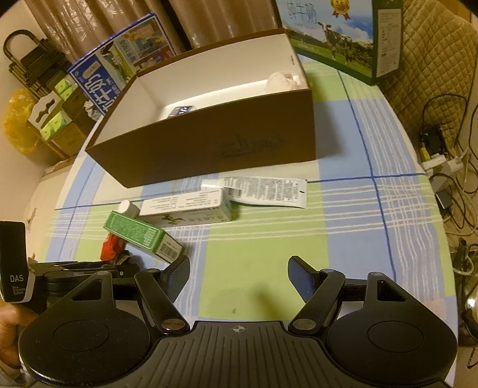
Operator: Give the 3D distance separating the brown box seen at column 238, row 127 and the tube seen at column 251, row 190. Answer in cm. Format: JSON
Robot: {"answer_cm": 8.6}
Operator: Whats the length of the tube seen at column 251, row 190
Answer in cm. Format: JSON
Robot: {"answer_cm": 14.1}
Operator: Of the brown box seen at column 238, row 127 and the tube seen at column 251, row 190, which one is farther from the camera? Format: JSON
Robot: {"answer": "tube"}
